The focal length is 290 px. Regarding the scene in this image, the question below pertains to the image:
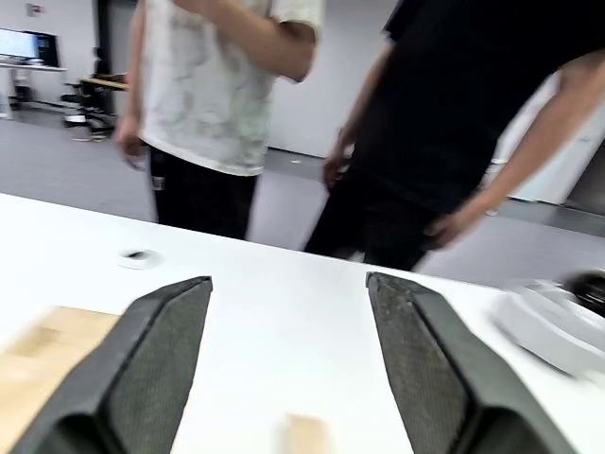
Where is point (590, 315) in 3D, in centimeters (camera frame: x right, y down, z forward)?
(38.8, 9.2, 37.7)

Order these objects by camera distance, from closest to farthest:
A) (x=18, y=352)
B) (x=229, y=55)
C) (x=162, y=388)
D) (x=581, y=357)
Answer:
(x=162, y=388)
(x=18, y=352)
(x=581, y=357)
(x=229, y=55)

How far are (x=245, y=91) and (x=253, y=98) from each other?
2.6cm

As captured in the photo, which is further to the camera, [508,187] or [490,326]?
[508,187]

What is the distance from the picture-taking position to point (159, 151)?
74.6cm

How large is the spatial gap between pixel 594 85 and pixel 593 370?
20.35 inches

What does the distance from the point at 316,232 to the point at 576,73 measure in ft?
2.205

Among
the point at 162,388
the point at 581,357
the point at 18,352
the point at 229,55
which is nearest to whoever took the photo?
the point at 162,388

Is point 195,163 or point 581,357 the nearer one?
point 581,357

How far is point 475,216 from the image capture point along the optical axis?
2.150 ft

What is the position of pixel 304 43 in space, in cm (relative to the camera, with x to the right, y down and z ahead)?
(1.3, -41.9, 59.2)

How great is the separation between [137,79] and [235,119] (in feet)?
0.956

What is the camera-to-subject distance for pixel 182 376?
8.0cm

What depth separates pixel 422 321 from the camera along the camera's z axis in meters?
0.066

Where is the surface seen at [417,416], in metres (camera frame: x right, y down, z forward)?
(0.028, 0.040, 0.068)

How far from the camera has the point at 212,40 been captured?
59.0 centimetres

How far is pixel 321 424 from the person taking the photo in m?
0.254

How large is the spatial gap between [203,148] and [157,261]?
1.249 feet

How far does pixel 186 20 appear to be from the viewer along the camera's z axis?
0.578 metres

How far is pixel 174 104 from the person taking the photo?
66.6 cm

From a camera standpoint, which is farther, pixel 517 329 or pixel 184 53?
pixel 184 53

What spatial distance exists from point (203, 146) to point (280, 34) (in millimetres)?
293

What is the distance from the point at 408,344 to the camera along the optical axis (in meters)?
0.071
